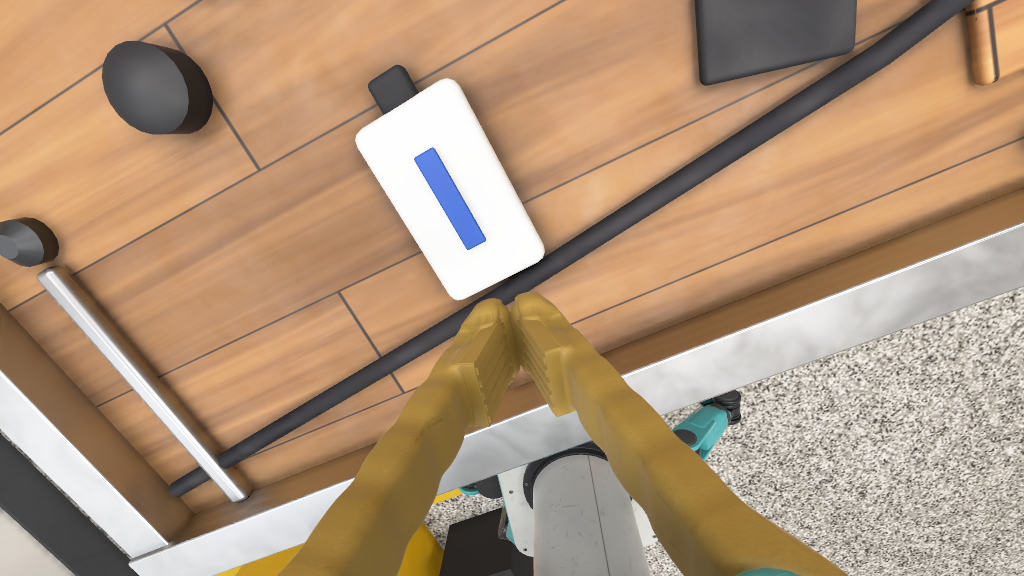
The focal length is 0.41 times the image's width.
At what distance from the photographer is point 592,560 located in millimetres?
579

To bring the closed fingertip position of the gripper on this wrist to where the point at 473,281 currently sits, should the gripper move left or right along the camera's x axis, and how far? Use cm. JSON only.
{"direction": "left", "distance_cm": 2.6}

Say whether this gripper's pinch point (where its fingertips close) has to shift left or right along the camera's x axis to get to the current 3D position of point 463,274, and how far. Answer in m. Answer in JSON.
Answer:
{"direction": "left", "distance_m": 0.032}

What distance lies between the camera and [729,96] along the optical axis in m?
0.25

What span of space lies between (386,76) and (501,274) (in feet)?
0.43

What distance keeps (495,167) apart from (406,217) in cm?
6.2

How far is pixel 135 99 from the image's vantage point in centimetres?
23.8

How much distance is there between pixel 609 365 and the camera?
4.82 inches

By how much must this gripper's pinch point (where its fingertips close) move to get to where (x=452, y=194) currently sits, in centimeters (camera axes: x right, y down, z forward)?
(-3.6, -7.2, 8.0)

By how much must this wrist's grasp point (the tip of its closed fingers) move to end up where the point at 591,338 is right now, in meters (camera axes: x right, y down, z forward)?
(0.054, 0.018, 0.131)

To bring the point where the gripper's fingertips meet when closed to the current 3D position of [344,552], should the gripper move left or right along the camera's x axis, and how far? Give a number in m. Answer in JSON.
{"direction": "left", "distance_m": 0.034}

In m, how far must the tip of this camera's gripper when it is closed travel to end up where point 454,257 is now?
0.11

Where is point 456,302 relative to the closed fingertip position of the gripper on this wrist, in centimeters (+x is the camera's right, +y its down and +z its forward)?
(-4.0, -0.7, 12.6)

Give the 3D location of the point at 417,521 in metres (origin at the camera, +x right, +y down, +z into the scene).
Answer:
(-0.023, 0.058, 0.108)

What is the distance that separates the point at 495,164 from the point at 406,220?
64 mm

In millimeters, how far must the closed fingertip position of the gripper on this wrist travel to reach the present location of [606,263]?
132

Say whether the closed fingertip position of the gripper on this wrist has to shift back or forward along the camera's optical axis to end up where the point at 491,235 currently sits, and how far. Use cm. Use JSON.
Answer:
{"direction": "forward", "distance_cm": 9.0}

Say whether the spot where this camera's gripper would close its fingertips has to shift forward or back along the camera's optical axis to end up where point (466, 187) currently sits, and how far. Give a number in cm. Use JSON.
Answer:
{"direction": "forward", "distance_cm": 8.1}

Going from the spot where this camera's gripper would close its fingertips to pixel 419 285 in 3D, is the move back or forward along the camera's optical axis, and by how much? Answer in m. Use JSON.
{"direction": "forward", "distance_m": 0.123}

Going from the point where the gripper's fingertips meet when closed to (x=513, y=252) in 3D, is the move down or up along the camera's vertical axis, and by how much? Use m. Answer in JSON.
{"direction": "up", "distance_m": 0.039}
